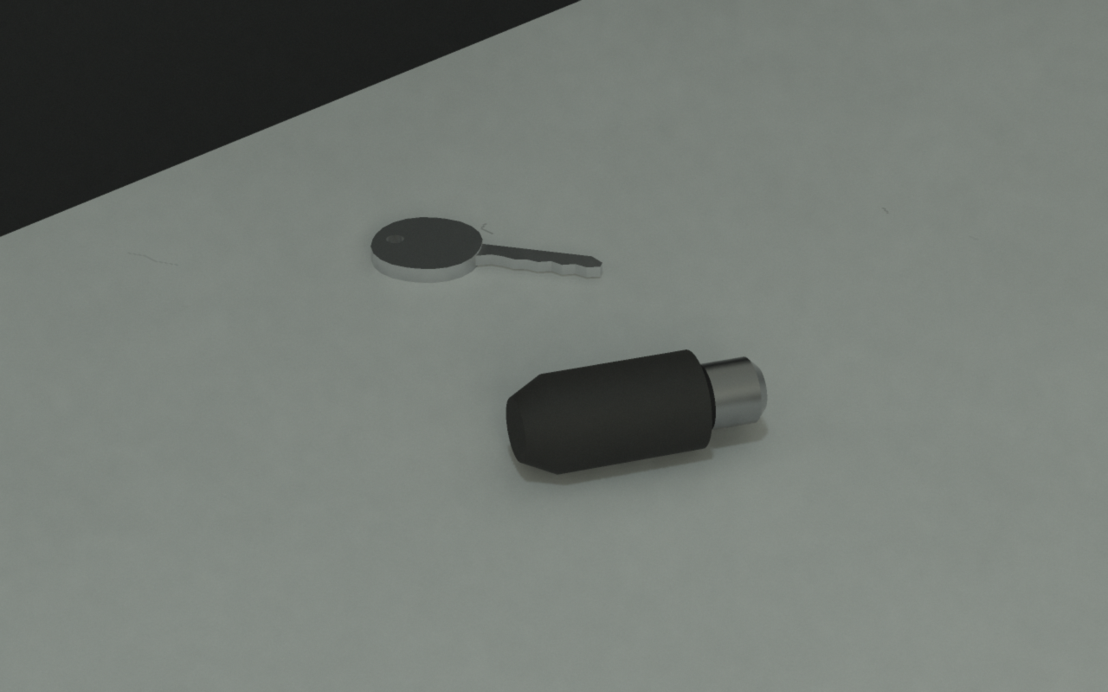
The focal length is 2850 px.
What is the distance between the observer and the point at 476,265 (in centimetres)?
64.8

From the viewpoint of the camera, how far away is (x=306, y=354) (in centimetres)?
61.5

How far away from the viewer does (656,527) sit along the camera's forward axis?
1.824ft

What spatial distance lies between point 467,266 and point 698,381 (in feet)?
0.307

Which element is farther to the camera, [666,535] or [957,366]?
[957,366]

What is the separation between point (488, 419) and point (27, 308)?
0.373ft

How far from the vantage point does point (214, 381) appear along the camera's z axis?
605 millimetres

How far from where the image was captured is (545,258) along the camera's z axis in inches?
25.43

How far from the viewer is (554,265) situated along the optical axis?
25.38 inches

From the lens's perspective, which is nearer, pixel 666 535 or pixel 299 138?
pixel 666 535

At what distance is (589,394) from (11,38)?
0.429m

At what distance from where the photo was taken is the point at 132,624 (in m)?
0.528

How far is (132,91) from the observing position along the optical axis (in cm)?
98.1

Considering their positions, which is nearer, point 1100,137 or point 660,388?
point 660,388

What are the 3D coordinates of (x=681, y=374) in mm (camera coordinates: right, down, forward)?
(25, 6, 569)

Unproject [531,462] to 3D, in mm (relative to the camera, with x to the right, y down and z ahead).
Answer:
(-4, 23, 565)

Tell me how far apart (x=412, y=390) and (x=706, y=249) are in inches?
3.57
